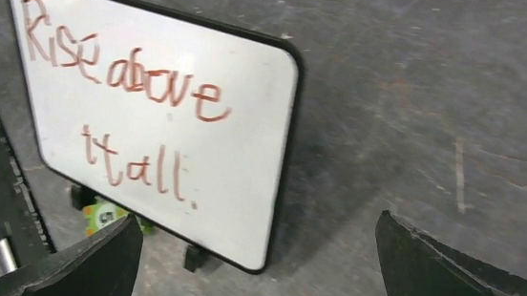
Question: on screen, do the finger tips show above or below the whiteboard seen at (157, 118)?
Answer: below

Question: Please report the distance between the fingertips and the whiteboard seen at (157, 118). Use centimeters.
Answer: 22.5 centimeters

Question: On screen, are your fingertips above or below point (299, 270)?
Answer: above

